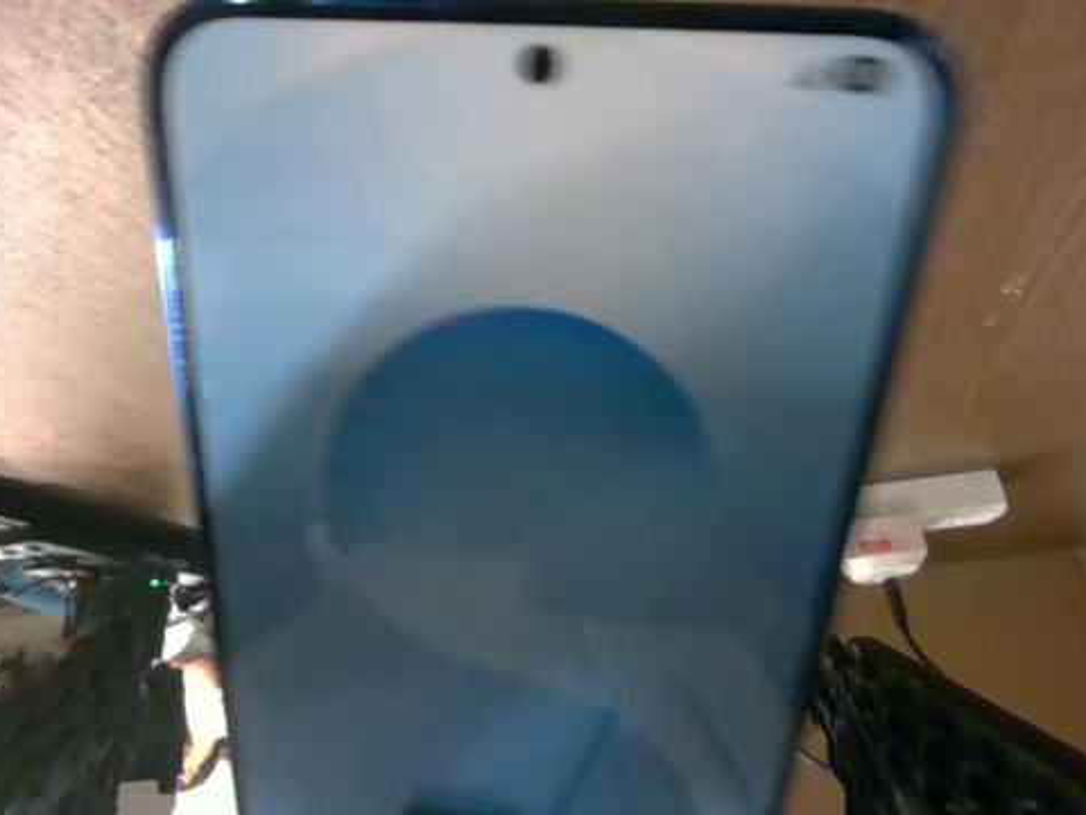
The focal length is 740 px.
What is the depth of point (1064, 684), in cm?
75.0
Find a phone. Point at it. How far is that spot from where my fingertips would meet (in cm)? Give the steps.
Where the fingertips would meet: pixel (487, 669), depth ≈ 9.5 cm
Phone: pixel (541, 225), depth ≈ 6.7 cm
Forward = object depth - fingertip depth = 6.7 - 9.5 = -2.8 cm
Right of the fingertips ≈ 0.5 cm
Down from the fingertips ≈ -5.0 cm
Total distance = √(forward² + right² + down²) = √((-2.8)² + 0.5² + (-5.0)²) = 5.8 cm
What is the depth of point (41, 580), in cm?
48.0
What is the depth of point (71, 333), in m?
0.26
